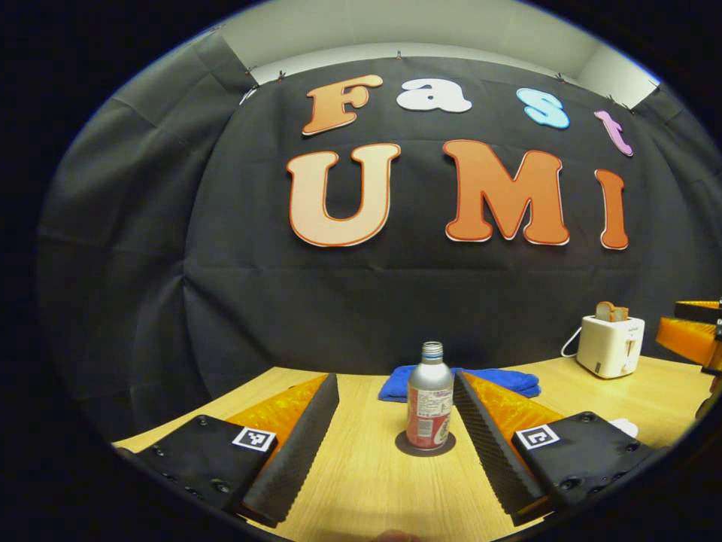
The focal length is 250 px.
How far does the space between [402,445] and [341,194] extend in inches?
24.56

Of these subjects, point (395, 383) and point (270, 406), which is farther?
point (395, 383)

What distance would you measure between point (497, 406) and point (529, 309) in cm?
57.4

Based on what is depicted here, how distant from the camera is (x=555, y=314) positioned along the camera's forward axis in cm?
50.3

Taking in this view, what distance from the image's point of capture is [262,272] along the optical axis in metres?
0.620

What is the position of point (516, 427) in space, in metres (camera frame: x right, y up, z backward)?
(0.064, -0.077, -0.066)

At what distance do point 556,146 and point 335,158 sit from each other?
0.708 meters

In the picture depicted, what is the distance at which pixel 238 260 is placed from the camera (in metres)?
0.627

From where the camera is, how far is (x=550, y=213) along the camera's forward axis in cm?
48.7

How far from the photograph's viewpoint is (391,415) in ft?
1.183

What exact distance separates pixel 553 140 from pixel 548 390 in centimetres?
83.9

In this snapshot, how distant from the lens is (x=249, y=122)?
0.653m

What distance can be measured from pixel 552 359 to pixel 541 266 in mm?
328

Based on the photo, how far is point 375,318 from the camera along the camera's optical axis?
57.5cm

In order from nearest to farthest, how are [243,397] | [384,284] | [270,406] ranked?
[270,406]
[243,397]
[384,284]

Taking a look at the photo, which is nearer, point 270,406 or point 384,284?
point 270,406

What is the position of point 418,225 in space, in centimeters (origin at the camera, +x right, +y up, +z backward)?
(13.6, 12.5, -55.4)

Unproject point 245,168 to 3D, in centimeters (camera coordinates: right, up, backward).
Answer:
(-37.8, 36.8, -64.2)

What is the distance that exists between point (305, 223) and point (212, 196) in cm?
36.7

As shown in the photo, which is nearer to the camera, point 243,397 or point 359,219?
point 243,397

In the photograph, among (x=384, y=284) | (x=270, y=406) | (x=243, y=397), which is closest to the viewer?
(x=270, y=406)

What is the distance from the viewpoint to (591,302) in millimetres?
477

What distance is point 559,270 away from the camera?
49.7 cm
